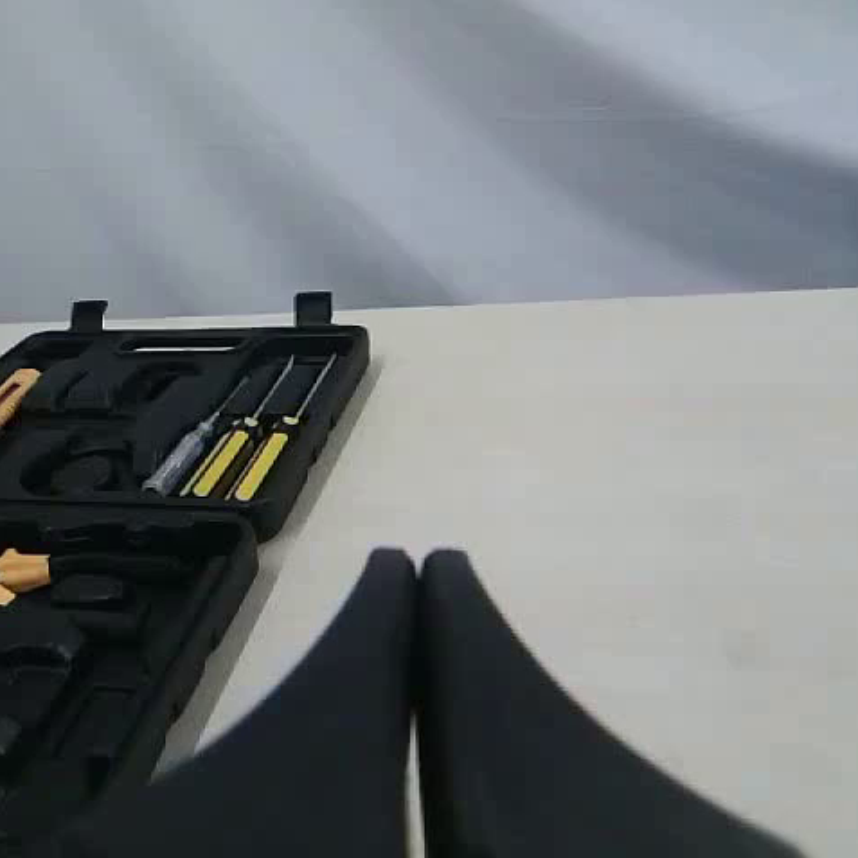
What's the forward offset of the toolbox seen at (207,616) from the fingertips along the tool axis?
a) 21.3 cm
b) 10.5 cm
a

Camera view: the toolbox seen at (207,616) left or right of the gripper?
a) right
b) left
b

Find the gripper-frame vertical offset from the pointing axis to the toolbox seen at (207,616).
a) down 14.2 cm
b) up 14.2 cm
a

